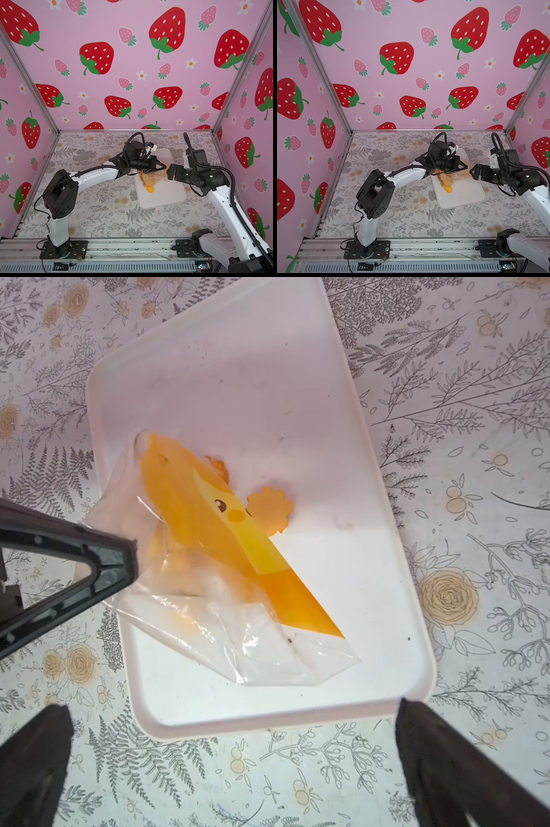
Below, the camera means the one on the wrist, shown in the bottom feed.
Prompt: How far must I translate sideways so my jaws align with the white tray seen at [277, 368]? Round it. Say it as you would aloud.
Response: Four centimetres right.

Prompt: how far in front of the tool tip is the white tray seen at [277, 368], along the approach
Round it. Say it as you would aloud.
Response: Twenty-nine centimetres.

